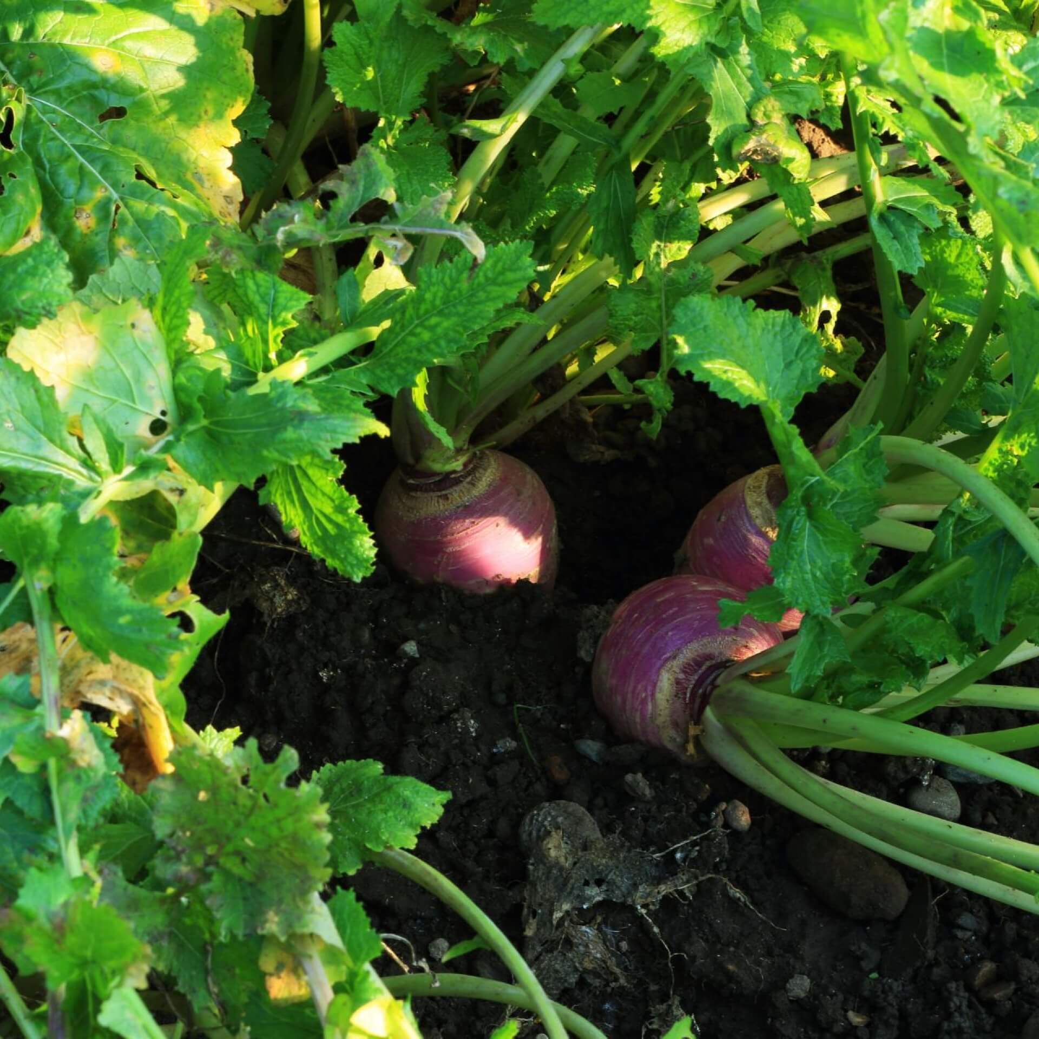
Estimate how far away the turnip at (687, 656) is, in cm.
148.8
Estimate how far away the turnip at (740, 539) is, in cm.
152.6
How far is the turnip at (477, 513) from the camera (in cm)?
153.7
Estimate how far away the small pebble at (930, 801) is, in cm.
149.0
